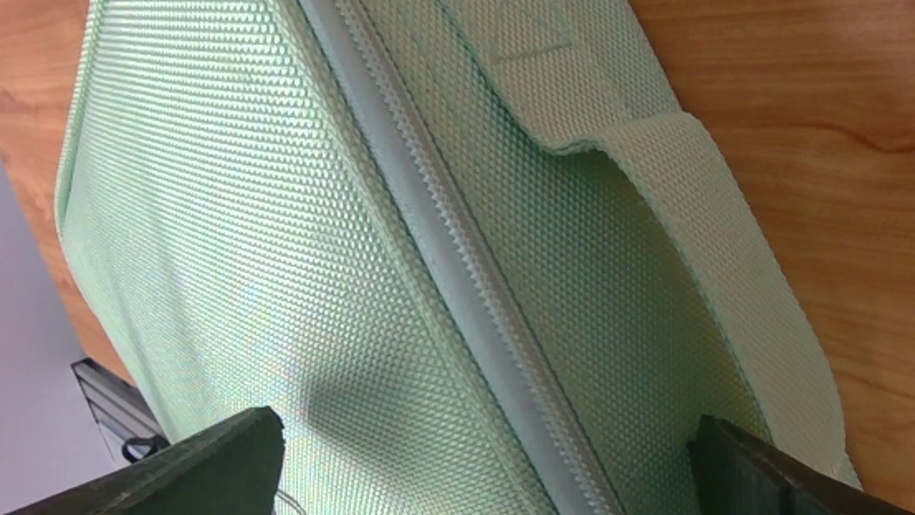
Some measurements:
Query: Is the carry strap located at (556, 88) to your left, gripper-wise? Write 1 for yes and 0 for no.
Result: 0
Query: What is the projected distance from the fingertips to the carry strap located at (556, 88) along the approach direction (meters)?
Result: 0.039 m.
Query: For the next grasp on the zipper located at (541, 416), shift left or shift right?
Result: Right.
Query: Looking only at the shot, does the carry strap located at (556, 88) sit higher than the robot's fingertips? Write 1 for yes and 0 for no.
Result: 1.
